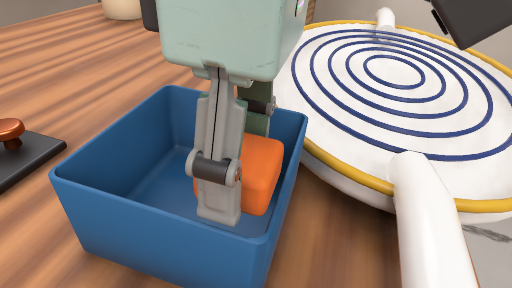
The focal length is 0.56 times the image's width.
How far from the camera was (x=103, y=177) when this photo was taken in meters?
0.253

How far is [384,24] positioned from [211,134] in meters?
0.721

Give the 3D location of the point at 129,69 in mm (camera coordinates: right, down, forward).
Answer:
(-239, -141, 551)

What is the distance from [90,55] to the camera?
59.0 centimetres

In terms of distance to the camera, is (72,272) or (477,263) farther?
(477,263)

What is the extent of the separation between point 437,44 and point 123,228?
2.540 ft

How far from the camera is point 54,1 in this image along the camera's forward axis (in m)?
1.934

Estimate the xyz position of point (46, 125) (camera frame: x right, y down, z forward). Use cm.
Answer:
(-28.1, -2.5, 39.2)

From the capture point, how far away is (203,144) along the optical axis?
0.481 feet

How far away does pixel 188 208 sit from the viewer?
291 millimetres

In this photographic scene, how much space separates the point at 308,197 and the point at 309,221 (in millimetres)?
33

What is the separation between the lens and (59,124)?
39.6 centimetres

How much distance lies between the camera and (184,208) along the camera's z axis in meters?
0.290

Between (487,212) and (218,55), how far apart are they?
276 mm

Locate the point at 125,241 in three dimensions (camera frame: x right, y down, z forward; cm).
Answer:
(-9.6, 7.2, 21.4)

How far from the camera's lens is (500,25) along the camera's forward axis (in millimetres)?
101

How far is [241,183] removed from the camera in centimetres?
16.9

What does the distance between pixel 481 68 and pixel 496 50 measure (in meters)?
1.871

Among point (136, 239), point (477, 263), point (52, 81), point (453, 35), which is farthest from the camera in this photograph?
point (477, 263)

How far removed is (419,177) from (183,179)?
0.757ft

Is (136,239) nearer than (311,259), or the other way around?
(136,239)

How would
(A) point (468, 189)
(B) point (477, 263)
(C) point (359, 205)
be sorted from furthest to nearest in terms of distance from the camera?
(B) point (477, 263)
(A) point (468, 189)
(C) point (359, 205)

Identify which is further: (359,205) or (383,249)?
(359,205)
